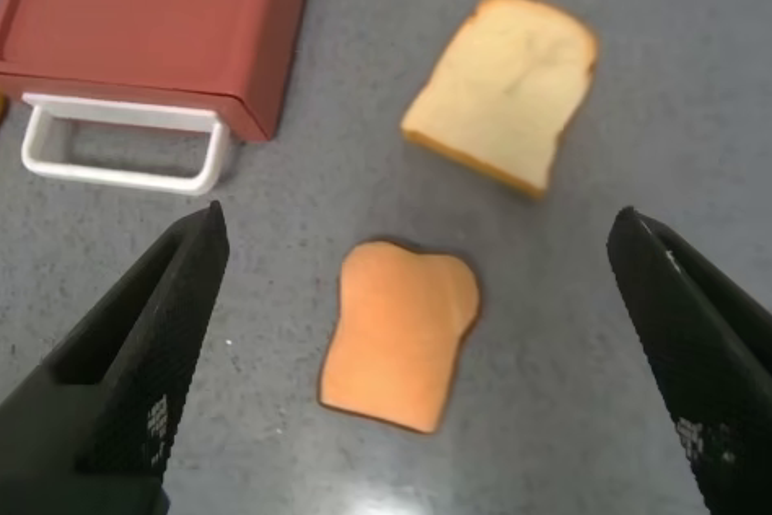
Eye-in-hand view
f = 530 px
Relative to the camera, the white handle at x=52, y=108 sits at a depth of 383 mm.
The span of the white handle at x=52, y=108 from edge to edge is 57 mm.
